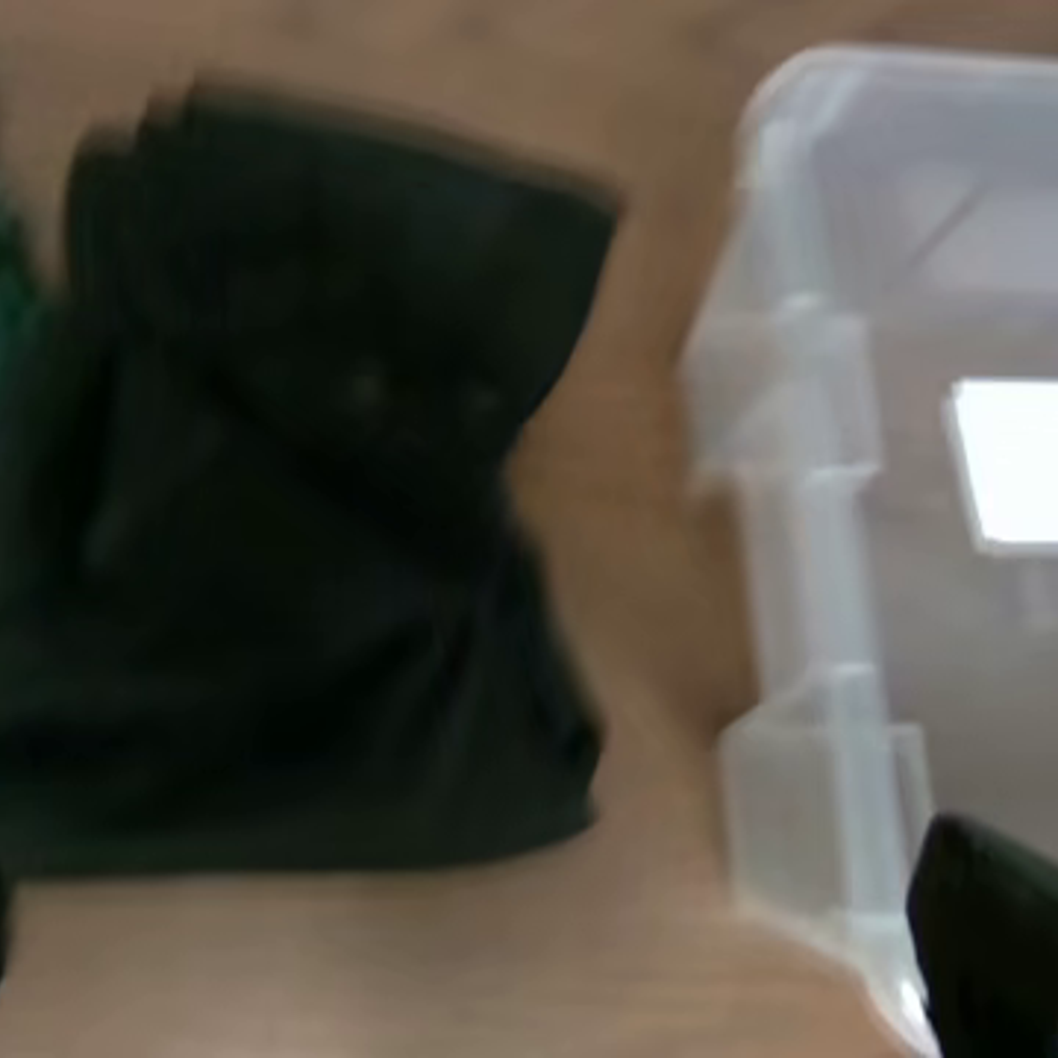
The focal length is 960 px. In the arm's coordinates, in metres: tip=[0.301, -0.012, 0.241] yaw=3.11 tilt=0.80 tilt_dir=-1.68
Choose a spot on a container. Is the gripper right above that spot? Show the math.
Container: at (1027, 357)
Where the gripper would land: (371, 866)
Offset right in the picture ≈ 0.273 m
Offset up in the picture ≈ 0.208 m
Picture right, in the arm's axes = (cos(yaw), sin(yaw)) = (cos(3.11), sin(3.11)) = (-1.000, 0.032)
Picture up, in the arm's axes = (-sin(yaw), cos(yaw)) = (-0.032, -1.000)
Move = offset right * picture right + offset up * picture up = 0.273 * (-1.000, 0.032) + 0.208 * (-0.032, -1.000) = (-0.280, -0.199) m
New position = tip + move = (0.301, -0.012) + (-0.280, -0.199) = (0.021, -0.211) m
Length of the move = sqrt((-0.280)^2 + (-0.199)^2) = 0.344 m
Lined up (within 0.02 m)? 0.344 >= 0.02, so no
